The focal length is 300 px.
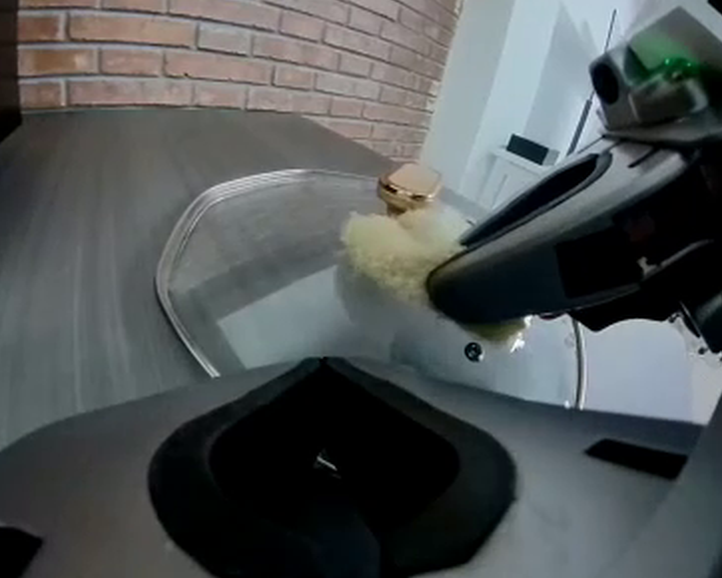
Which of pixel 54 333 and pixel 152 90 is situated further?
pixel 152 90

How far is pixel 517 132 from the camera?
1.053 meters

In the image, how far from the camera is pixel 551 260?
8.9cm

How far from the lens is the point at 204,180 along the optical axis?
10.07 inches

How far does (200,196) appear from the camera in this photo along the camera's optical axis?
0.699 ft

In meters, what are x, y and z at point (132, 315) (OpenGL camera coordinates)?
(-0.113, -0.019, -0.130)

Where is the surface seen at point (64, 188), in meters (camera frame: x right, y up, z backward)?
(-0.255, 0.072, -0.177)

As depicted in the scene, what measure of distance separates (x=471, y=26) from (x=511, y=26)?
0.454ft

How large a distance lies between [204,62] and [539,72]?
4.038 feet

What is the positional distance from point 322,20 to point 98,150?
0.584 m

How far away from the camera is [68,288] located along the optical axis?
0.123 meters

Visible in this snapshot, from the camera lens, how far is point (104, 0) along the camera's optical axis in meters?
0.237

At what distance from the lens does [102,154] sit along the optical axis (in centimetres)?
23.8

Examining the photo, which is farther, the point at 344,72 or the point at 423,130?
the point at 423,130

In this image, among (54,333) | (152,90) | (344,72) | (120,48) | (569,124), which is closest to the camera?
(54,333)

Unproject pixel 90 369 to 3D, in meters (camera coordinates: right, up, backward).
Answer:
(-0.113, -0.042, -0.103)

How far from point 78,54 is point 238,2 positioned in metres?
0.325

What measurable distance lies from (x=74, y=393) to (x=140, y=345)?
0.119 ft

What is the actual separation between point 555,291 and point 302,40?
0.726 meters

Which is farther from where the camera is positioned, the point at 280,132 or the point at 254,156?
the point at 280,132

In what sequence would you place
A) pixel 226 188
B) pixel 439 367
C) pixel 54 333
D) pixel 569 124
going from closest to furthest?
pixel 54 333, pixel 439 367, pixel 226 188, pixel 569 124

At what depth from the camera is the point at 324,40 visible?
550 mm

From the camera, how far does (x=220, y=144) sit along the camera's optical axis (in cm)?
34.3
